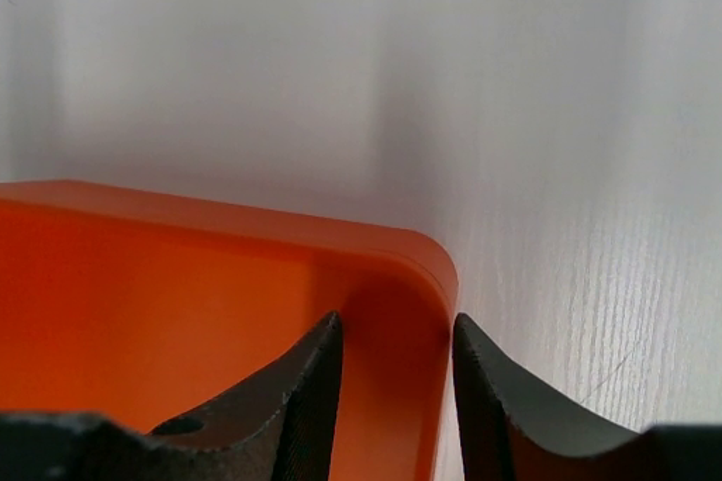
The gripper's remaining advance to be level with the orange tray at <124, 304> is 0.008 metres.
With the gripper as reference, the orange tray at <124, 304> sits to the left.
